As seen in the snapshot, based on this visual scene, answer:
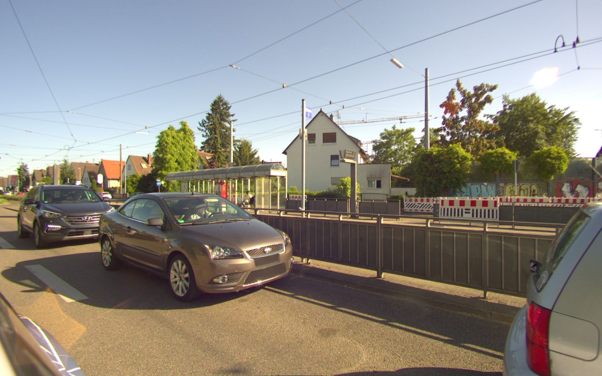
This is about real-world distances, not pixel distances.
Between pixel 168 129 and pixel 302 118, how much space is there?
52.1 metres

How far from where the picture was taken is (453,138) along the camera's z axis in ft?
86.1

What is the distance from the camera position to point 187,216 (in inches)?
234

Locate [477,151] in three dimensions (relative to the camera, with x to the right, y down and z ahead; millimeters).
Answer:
(15955, -3046, 27540)

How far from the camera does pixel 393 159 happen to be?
56.8 meters

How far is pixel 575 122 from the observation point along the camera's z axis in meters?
41.0

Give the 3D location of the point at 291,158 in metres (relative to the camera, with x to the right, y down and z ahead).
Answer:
(-0.66, -3.57, 40.70)

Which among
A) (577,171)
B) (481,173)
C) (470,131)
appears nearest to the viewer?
(481,173)

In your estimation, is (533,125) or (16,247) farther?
(533,125)

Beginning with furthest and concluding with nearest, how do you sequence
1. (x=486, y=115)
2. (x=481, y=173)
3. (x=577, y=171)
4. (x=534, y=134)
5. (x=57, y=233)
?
(x=486, y=115) → (x=534, y=134) → (x=577, y=171) → (x=481, y=173) → (x=57, y=233)

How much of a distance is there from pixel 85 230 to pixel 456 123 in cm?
2699

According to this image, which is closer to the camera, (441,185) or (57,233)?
(57,233)

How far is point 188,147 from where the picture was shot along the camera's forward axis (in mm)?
51538

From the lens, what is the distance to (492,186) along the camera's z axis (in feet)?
68.7

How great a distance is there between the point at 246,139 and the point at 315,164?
3301 centimetres

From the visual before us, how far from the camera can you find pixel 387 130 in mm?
60148

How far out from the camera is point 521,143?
136ft

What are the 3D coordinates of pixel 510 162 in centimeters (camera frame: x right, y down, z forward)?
(1362, -149, 1988)

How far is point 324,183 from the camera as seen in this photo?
129 feet

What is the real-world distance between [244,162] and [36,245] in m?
59.8

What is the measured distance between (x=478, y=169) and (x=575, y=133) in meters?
27.8

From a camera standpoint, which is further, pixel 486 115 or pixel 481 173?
pixel 486 115

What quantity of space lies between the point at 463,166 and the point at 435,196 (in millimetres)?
2723
